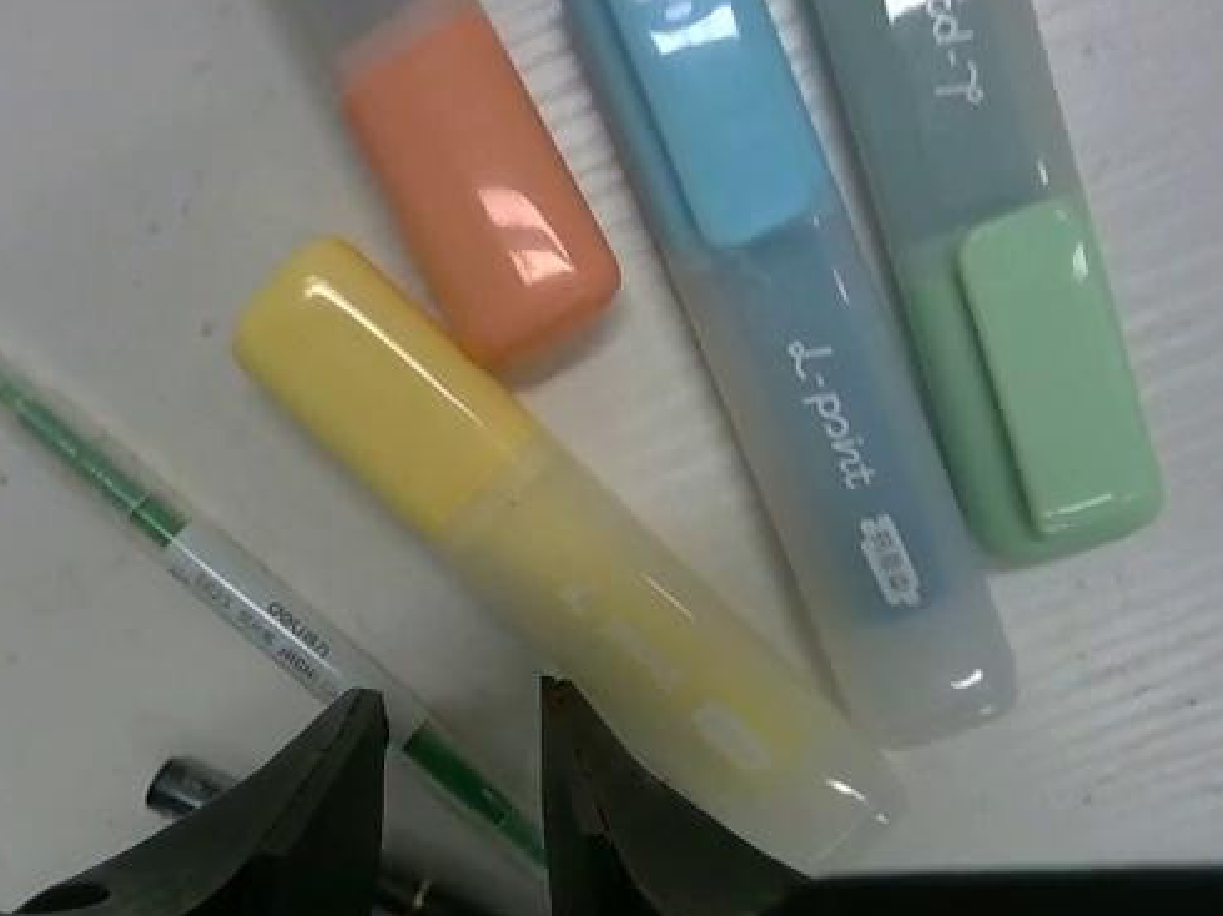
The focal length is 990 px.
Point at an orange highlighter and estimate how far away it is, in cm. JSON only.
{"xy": [467, 163], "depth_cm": 12.6}
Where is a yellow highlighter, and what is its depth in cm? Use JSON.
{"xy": [682, 680], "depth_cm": 13.8}
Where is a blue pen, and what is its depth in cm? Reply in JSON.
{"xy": [682, 56], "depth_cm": 12.1}
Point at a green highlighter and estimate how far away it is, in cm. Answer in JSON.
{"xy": [937, 56], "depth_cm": 11.8}
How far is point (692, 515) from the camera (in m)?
0.148
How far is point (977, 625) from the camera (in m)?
0.132
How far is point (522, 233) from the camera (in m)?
0.127
